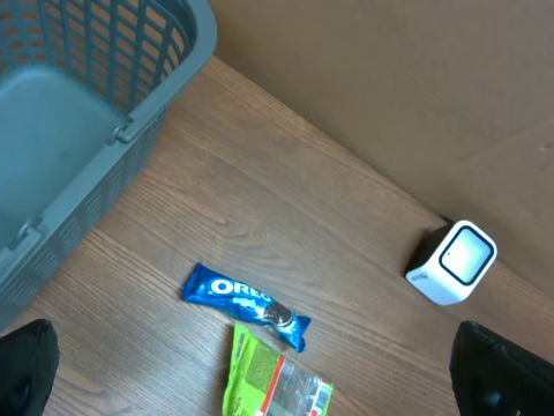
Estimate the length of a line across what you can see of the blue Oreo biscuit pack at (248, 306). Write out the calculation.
True size: about 18.0 cm
Edges: (189, 280), (304, 332)
Size in pixels = sqrt((304 - 189)^2 + (332 - 280)^2) = 126 px
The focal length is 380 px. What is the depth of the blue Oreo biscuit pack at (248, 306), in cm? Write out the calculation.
Depth = focal length * true size / size in pixels = 380 * 18.0 / 126 = 54.3 cm
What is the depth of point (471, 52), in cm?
47.8
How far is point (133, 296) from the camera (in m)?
0.516
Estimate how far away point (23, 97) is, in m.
0.529
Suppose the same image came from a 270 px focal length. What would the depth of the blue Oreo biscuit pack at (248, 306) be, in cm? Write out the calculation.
Depth = focal length * true size / size in pixels = 270 * 18.0 / 126 = 38.6 cm
